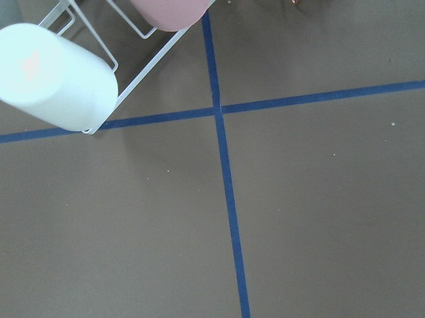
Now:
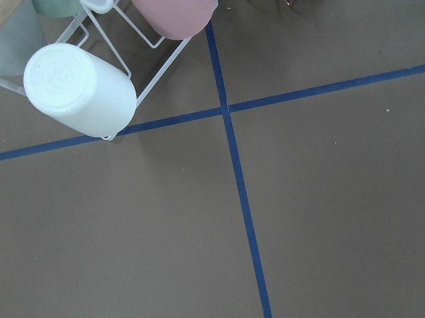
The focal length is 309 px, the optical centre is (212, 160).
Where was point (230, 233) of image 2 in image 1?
[213, 244]
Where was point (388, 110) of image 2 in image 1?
[393, 124]
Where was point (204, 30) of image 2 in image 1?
[200, 24]
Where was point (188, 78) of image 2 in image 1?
[180, 74]
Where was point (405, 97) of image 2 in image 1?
[412, 112]
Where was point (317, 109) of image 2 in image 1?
[317, 118]
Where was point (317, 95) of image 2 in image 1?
[317, 102]
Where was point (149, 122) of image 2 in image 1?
[134, 119]
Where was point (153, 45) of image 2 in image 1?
[144, 35]
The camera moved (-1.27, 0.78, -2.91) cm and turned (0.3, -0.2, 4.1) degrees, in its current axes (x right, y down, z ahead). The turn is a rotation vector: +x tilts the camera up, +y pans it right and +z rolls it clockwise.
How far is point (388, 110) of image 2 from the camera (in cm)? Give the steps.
Match in image 1: (393, 124)
Lens distortion: small
With the camera's turn undone = (393, 124) rotated by (-0.3, 0.2, -4.1) degrees = (391, 113)
Parallax in x = 391 - 388 = 3 px, too small to triangulate
Depth ≈ 38.5 cm
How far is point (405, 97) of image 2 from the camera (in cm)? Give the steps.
Match in image 1: (412, 112)
Lens distortion: small
With the camera's turn undone = (412, 112) rotated by (-0.3, 0.2, -4.1) degrees = (409, 99)
Parallax in x = 409 - 405 = 4 px, too small to triangulate
Depth ≈ 38.5 cm
